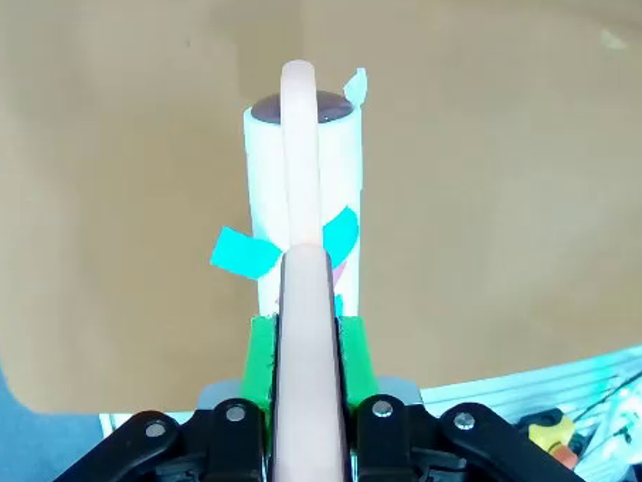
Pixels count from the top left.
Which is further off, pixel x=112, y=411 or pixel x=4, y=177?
Pixel x=112, y=411.
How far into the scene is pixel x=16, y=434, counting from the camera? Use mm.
1350 millimetres.
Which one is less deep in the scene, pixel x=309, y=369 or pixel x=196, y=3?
Pixel x=309, y=369.
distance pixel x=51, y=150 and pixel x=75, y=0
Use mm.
113 millimetres.
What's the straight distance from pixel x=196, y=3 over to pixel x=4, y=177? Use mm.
198 millimetres.
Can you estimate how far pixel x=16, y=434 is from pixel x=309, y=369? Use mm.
1667 millimetres.
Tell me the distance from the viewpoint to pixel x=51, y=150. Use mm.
344 millimetres.
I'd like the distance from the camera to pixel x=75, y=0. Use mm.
302 millimetres.
